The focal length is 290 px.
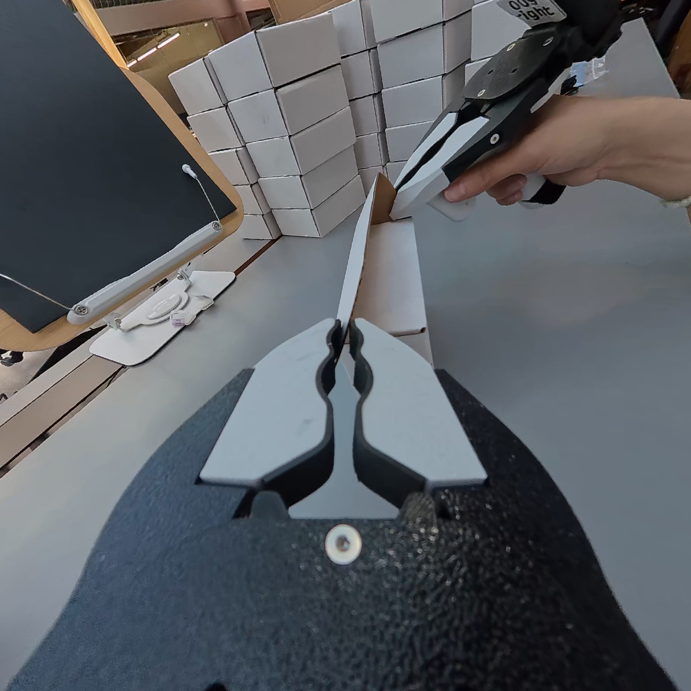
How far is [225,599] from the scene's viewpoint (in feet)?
0.141

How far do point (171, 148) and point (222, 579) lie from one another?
0.513 meters

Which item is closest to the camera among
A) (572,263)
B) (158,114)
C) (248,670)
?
(248,670)

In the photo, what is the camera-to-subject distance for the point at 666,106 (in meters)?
0.193

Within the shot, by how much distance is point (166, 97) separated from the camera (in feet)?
13.673

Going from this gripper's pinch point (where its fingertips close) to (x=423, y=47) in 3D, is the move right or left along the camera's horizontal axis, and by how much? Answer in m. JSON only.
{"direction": "right", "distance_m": 0.112}

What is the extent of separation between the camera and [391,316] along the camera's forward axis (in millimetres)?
172

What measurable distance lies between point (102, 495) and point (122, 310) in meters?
0.716

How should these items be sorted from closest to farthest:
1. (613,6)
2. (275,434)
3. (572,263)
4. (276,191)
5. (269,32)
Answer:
(275,434) → (613,6) → (572,263) → (269,32) → (276,191)

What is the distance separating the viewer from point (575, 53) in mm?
191

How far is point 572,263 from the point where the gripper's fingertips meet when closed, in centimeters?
30.9

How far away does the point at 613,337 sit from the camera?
241 mm

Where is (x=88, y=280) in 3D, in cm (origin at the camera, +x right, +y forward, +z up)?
(-29.0, 32.7, 7.3)

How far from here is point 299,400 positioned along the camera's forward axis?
8.2 cm

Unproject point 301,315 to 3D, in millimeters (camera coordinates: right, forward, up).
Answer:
(-58, 383, 39)

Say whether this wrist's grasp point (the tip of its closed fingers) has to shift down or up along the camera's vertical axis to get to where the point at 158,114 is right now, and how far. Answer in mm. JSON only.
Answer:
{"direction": "up", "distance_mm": 300}

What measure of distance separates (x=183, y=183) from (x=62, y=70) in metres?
0.157

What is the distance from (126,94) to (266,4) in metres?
7.062

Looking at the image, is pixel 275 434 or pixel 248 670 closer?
pixel 248 670

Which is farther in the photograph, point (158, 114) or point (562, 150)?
point (158, 114)

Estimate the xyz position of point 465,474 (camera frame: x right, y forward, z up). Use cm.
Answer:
(2.6, 6.4, -2.8)

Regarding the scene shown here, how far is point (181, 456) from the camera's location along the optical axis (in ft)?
0.221

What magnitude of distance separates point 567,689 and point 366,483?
46 mm

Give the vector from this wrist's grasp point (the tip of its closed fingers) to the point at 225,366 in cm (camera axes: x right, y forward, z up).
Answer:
(-14.5, 20.7, -3.6)

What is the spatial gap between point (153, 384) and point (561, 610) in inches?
16.62

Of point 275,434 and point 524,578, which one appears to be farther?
point 275,434

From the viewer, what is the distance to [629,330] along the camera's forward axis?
0.241 metres
